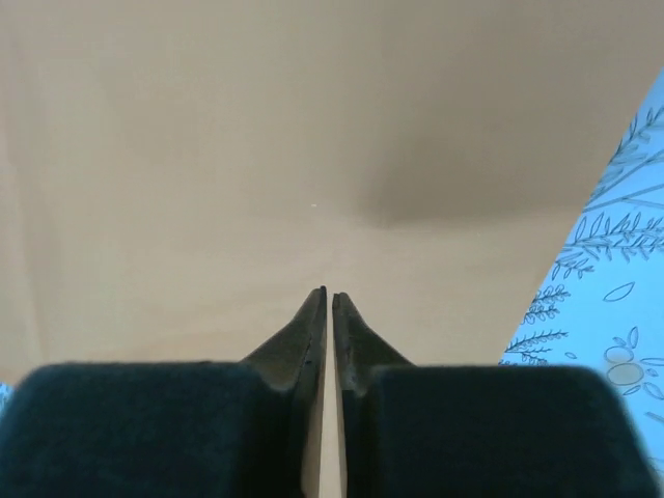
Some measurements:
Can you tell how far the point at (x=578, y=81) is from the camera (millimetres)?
134 mm
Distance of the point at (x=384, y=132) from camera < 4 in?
nope
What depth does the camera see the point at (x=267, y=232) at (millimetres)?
195 mm
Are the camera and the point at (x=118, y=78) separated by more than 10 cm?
yep
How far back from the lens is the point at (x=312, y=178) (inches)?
7.0 in
